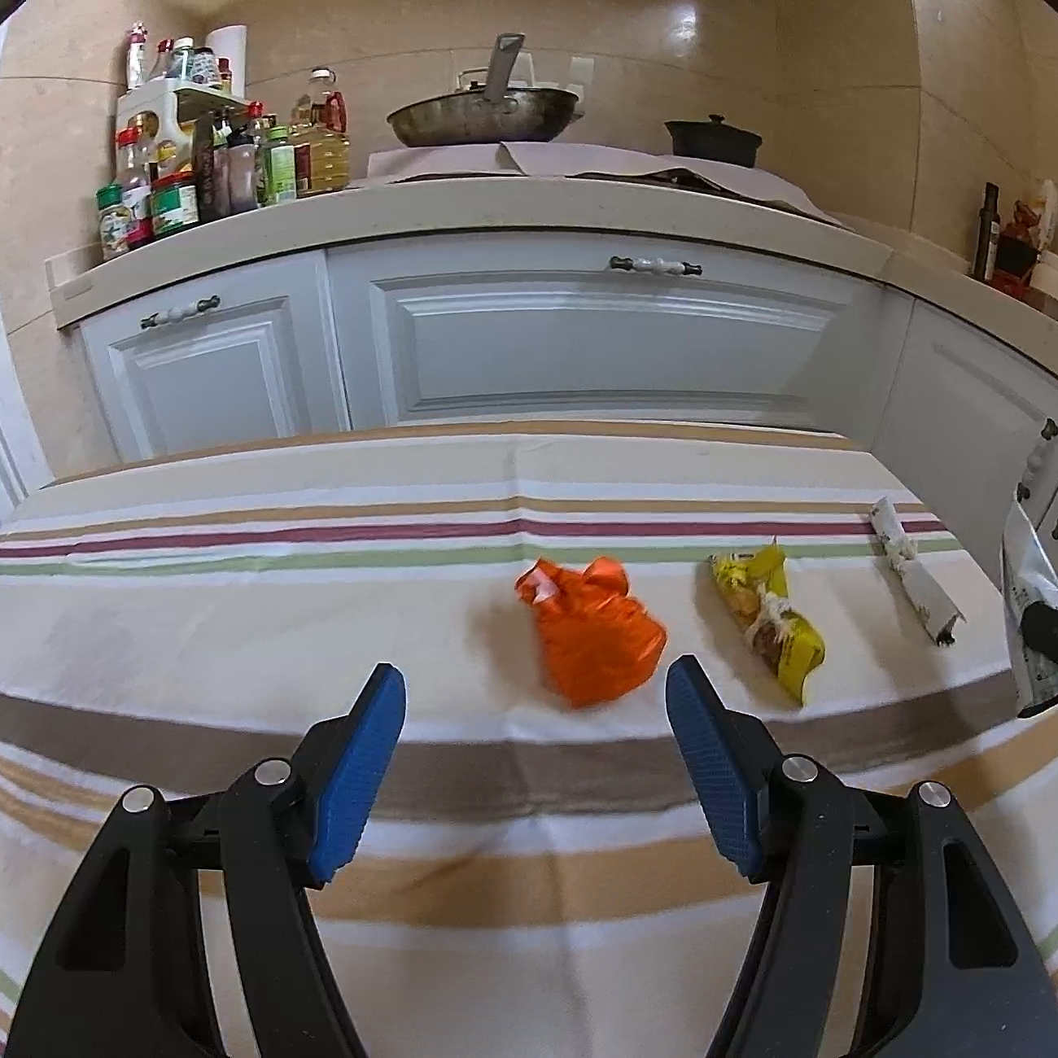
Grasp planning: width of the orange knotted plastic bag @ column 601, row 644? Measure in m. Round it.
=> Something like 0.04 m.
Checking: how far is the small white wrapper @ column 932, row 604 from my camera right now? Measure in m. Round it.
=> Approximately 0.19 m.
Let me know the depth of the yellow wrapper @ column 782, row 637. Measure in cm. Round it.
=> It's roughly 17 cm from the lens.
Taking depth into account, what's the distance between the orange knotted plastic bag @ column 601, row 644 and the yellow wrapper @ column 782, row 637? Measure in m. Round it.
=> I get 0.07 m.
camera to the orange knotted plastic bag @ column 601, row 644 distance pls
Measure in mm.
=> It's about 159 mm away.
